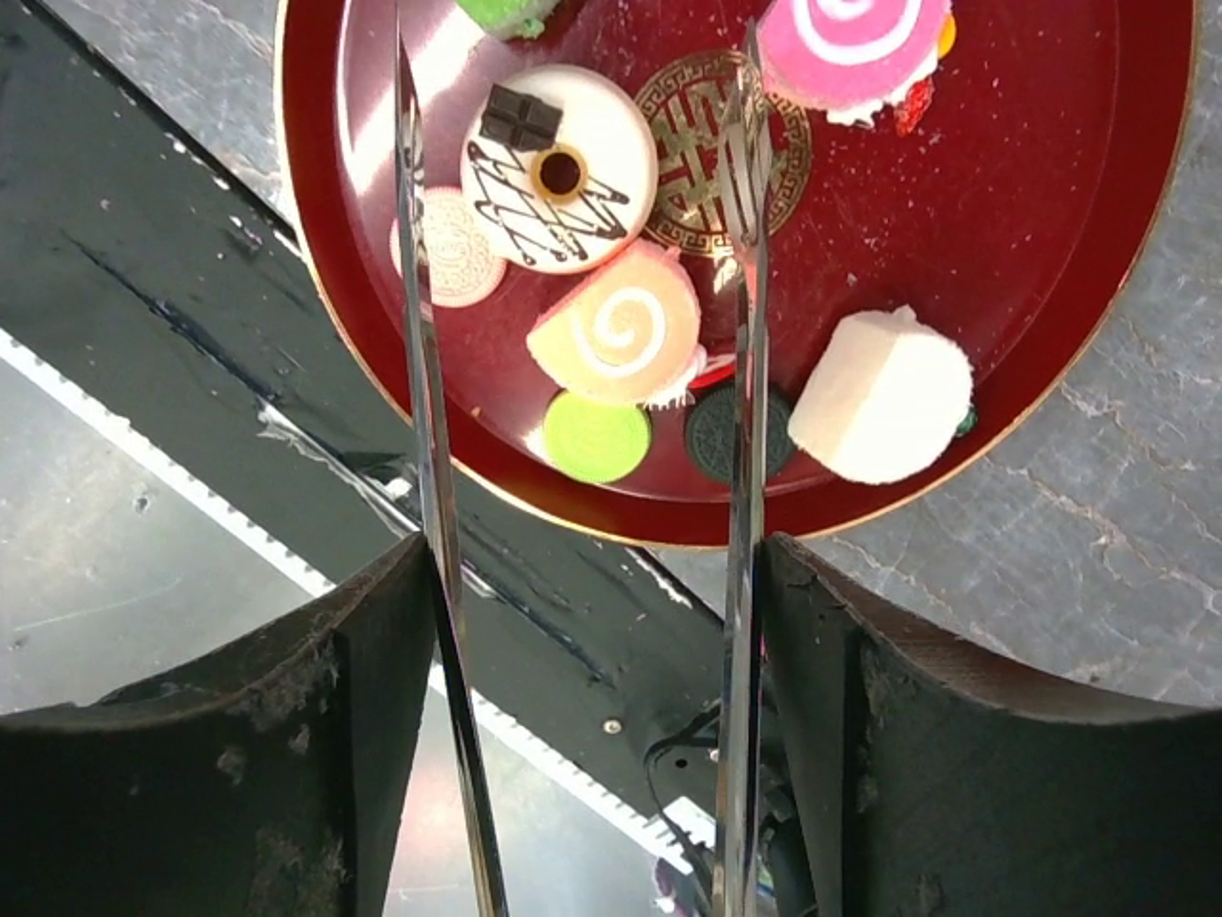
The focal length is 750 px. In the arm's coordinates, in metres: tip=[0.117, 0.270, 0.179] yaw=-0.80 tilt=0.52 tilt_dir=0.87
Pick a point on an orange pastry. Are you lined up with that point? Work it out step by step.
Orange pastry: at (617, 342)
Spot straight below the gripper: (618, 379)
Gap right in the image ~ -0.001 m
Gap up in the image ~ 0.013 m
Image right, in the arm's axes = (cos(yaw), sin(yaw)) = (cos(-0.80), sin(-0.80)) = (0.697, -0.717)
Image up, in the arm's axes = (-sin(yaw), cos(yaw)) = (0.717, 0.697)
Move = gap right * image right + gap up * image up = -0.001 * (0.697, -0.717) + 0.013 * (0.717, 0.697) = (0.009, 0.010) m
Goal = tip + move = (0.117, 0.270) + (0.009, 0.010) = (0.126, 0.280) m
Length of the move = sqrt(0.009**2 + 0.010**2) = 0.013 m
Lined up (within 0.02 m)? 0.013 < 0.02, so yes
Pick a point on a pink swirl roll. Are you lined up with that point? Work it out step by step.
Pink swirl roll: at (833, 56)
Spot straight below the gripper: (618, 379)
Gap right in the image ~ 0.066 m
Gap up in the image ~ 0.104 m
Image right, in the arm's axes = (cos(yaw), sin(yaw)) = (cos(-0.80), sin(-0.80)) = (0.697, -0.717)
Image up, in the arm's axes = (-sin(yaw), cos(yaw)) = (0.717, 0.697)
Move = gap right * image right + gap up * image up = 0.066 * (0.697, -0.717) + 0.104 * (0.717, 0.697) = (0.121, 0.025) m
Goal = tip + move = (0.117, 0.270) + (0.121, 0.025) = (0.238, 0.295) m
Length of the move = sqrt(0.121**2 + 0.025**2) = 0.124 m
Lined up (within 0.02 m)? 0.124 >= 0.02, so no
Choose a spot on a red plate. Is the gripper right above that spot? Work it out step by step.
Red plate: at (1003, 218)
Spot straight below the gripper: (618, 379)
Gap right in the image ~ 0.142 m
Gap up in the image ~ 0.054 m
Image right, in the arm's axes = (cos(yaw), sin(yaw)) = (cos(-0.80), sin(-0.80)) = (0.697, -0.717)
Image up, in the arm's axes = (-sin(yaw), cos(yaw)) = (0.717, 0.697)
Move = gap right * image right + gap up * image up = 0.142 * (0.697, -0.717) + 0.054 * (0.717, 0.697) = (0.138, -0.064) m
Goal = tip + move = (0.117, 0.270) + (0.138, -0.064) = (0.255, 0.206) m
Length of the move = sqrt(0.138**2 + (-0.064)**2) = 0.152 m
Lined up (within 0.02 m)? 0.152 >= 0.02, so no
